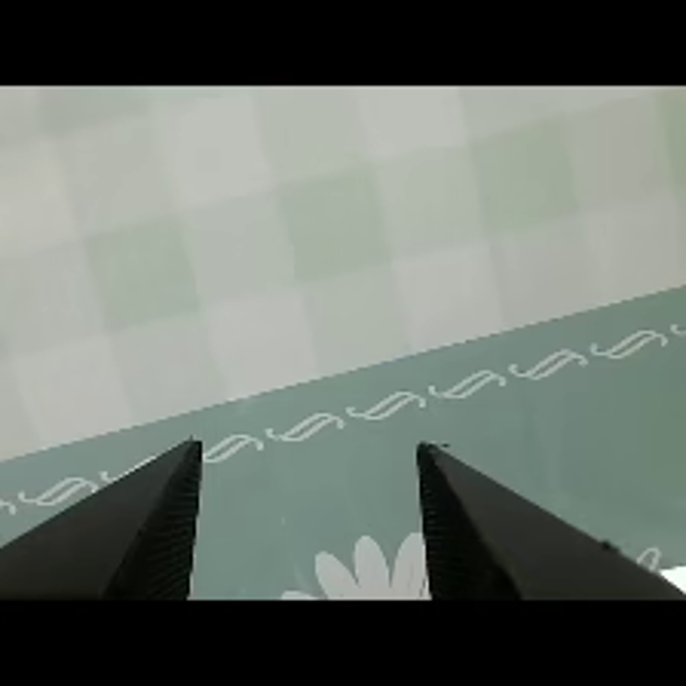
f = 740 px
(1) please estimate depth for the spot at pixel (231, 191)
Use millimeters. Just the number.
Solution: 283
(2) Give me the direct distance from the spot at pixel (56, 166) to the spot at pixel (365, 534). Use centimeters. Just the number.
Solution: 19
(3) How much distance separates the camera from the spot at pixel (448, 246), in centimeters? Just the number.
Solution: 29
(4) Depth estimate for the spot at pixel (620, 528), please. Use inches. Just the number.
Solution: 12
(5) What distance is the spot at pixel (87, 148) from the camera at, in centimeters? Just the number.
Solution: 28
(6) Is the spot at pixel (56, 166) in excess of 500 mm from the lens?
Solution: no
